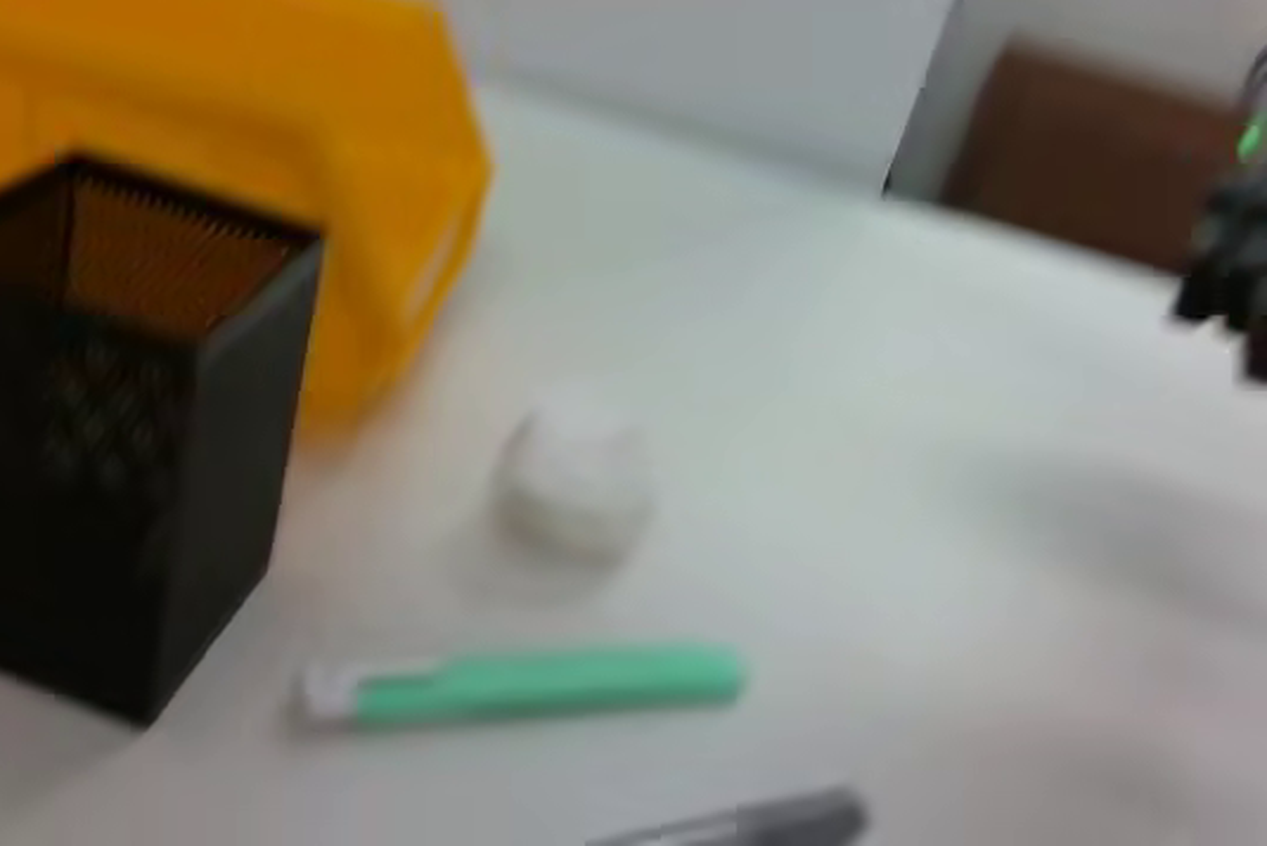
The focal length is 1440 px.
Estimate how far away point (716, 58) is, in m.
0.815
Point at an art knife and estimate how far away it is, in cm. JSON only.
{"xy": [522, 681], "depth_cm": 37.4}
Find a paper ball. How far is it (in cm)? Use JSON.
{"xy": [579, 477], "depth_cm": 43.8}
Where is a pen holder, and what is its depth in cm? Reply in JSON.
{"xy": [95, 423], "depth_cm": 31.2}
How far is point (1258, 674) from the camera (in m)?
0.464
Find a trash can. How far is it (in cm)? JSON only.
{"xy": [133, 100], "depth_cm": 41.7}
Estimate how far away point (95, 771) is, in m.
0.329
